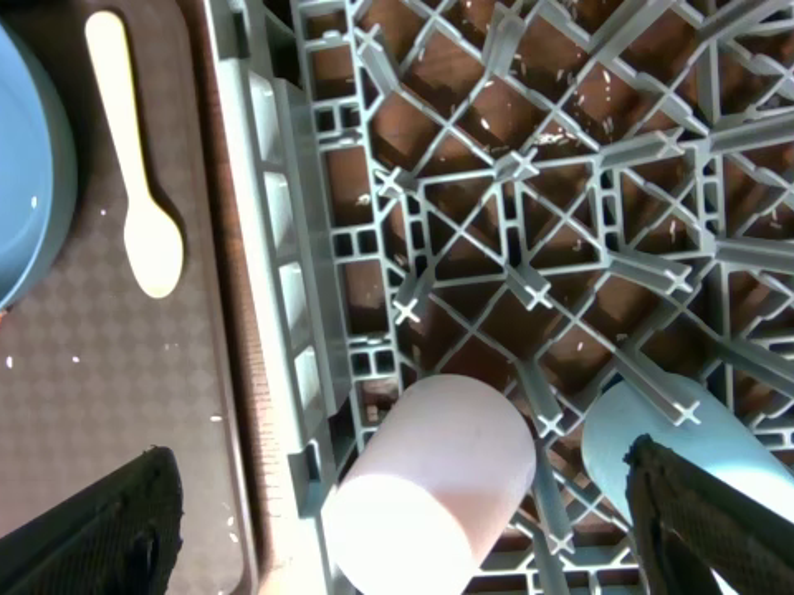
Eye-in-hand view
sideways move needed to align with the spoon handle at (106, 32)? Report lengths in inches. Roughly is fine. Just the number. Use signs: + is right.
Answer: -6
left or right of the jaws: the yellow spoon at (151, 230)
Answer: left
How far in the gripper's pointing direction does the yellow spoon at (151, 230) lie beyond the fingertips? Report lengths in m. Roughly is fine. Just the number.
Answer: 0.23
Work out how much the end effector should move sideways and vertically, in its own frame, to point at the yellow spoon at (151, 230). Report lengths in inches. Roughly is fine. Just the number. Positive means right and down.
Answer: (-6, 1)
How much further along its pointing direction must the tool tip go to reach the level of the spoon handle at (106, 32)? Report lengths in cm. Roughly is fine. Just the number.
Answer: 26
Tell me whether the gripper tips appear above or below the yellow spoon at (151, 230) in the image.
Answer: below
